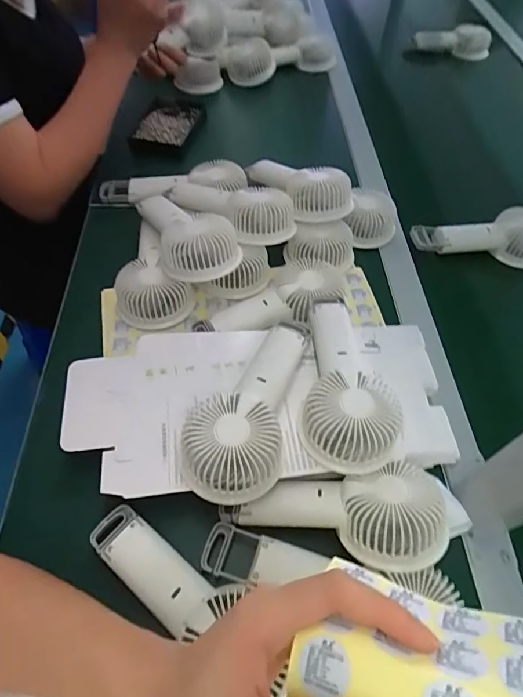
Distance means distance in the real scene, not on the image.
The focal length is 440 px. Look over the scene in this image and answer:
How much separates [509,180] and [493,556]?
3.614ft

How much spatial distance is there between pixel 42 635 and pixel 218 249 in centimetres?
35.1

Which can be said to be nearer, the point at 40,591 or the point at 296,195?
the point at 40,591

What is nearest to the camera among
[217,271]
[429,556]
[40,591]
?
[40,591]

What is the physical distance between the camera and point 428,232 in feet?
1.964

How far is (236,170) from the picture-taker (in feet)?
2.040

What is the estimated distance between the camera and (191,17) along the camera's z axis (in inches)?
27.44

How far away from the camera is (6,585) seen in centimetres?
29.1

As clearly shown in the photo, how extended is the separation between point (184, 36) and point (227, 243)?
0.474 meters

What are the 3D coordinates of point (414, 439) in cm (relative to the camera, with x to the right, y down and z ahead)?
(13.6, 8.1, 39.1)

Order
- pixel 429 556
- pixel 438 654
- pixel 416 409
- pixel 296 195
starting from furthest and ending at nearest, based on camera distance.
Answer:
pixel 296 195 > pixel 416 409 > pixel 429 556 > pixel 438 654

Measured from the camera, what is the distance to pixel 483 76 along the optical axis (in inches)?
38.92

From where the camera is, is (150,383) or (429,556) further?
(150,383)

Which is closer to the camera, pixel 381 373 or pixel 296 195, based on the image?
pixel 381 373

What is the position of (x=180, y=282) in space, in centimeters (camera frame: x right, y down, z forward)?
(-8.8, -7.2, 47.7)

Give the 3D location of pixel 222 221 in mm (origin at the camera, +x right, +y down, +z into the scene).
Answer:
(-45, -145, 499)

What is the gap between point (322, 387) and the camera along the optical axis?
1.241ft

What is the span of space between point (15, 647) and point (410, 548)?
27.3cm

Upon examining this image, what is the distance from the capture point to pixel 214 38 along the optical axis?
722 mm

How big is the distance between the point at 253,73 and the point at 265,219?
462 mm

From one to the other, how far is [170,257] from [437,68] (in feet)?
2.928

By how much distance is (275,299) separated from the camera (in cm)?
48.5

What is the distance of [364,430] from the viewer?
0.356m
